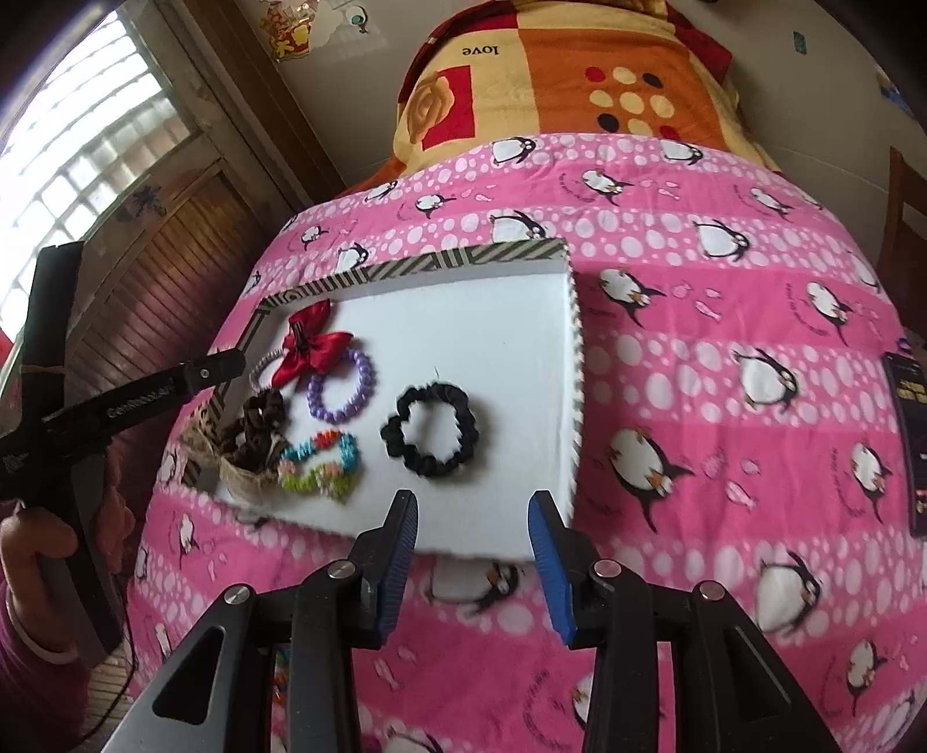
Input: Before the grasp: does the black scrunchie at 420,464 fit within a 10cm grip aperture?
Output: Yes.
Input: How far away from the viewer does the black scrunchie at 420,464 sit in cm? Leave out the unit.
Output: 21.8
